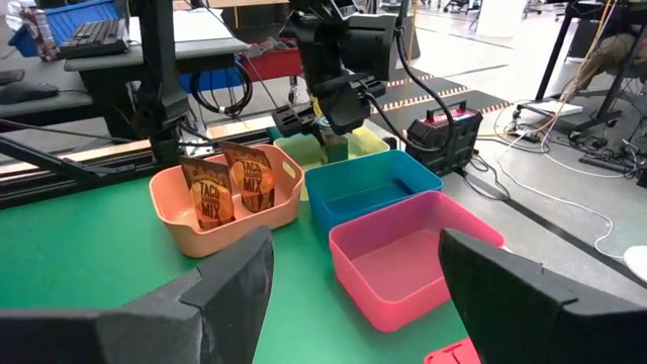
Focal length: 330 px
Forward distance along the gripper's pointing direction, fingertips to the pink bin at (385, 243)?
32.3 centimeters
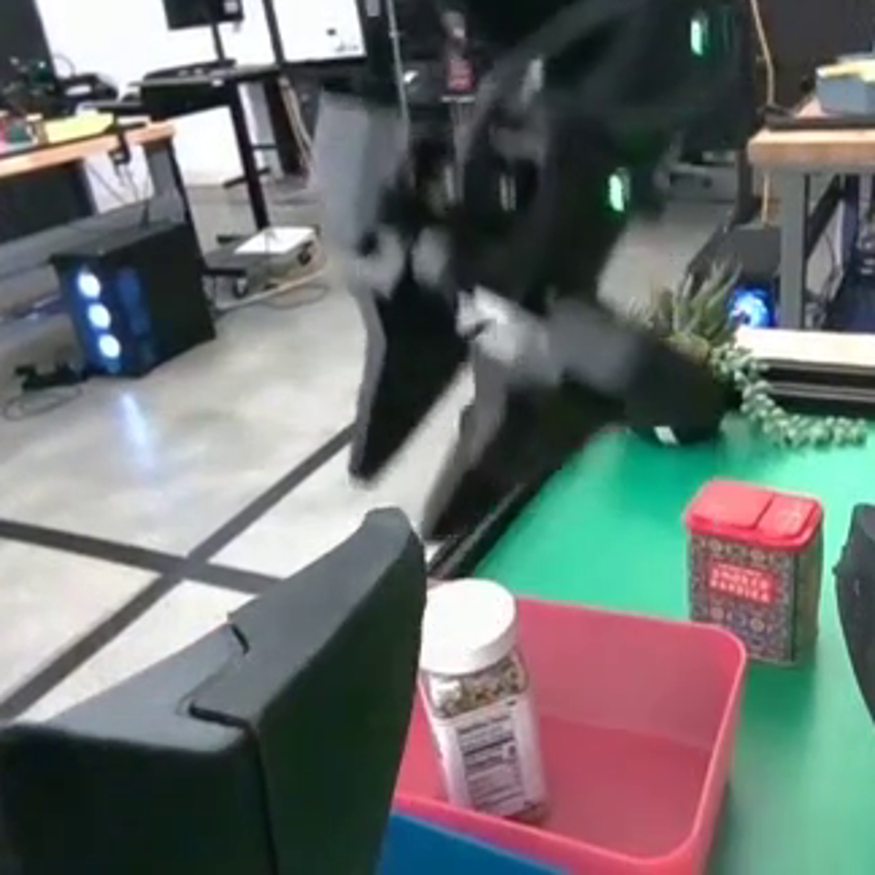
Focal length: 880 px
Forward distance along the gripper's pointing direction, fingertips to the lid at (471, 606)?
23.3 centimeters
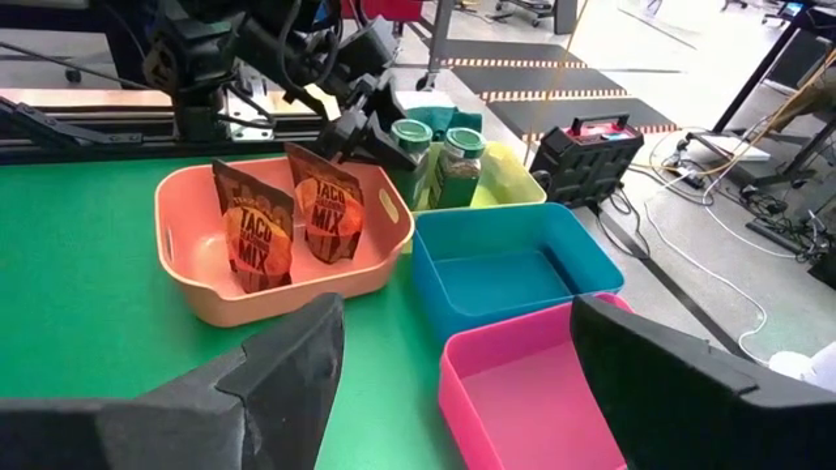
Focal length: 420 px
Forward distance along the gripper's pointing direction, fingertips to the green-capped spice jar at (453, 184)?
38.1 centimeters
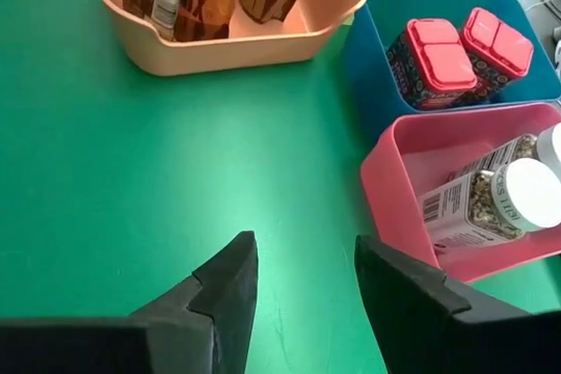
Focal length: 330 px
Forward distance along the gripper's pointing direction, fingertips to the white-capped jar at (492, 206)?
10.9 centimeters
